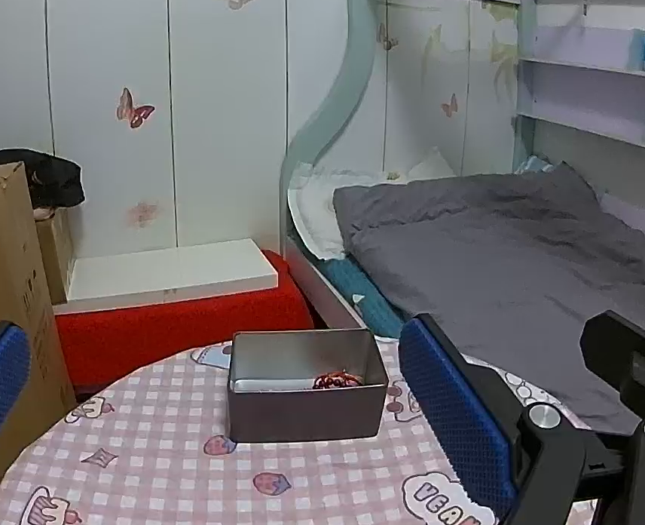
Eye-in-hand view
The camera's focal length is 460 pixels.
**Question:** Of the surface at (328, 228) and the surface at (535, 377), which lies nearer to the camera? Tell me briefly.
**Answer:** The surface at (535, 377), by the look of it.

**Question:** What's the length of the vector from the surface at (591, 220) to the surface at (535, 377) in feet? Tell me briefly.
**Answer:** The distance is about 3.0 ft.

**Question:** Is the separation between the surface at (324, 102) and the camera under 2 ft?
**Answer:** no

**Question:** Please tell me the depth of the surface at (11, 461) as seen from the camera. Report lengths in feet. Tell me briefly.
**Answer:** About 2.9 ft.

**Question:** Range to the surface at (591, 220) in feet? Tell me briefly.
**Answer:** I'd estimate 4.9 ft.

**Question:** What's the length of the vector from the surface at (563, 25) to the surface at (434, 71) in feet? Tell me briefly.
**Answer:** I get 2.2 ft.

**Question:** please estimate depth for the surface at (434, 71)
Report lengths in feet. Tell me briefly.
**Answer:** It's roughly 5.6 ft from the lens.

**Question:** What's the depth to the surface at (563, 25) in feet? Tell me briefly.
**Answer:** Estimated at 5.3 ft.

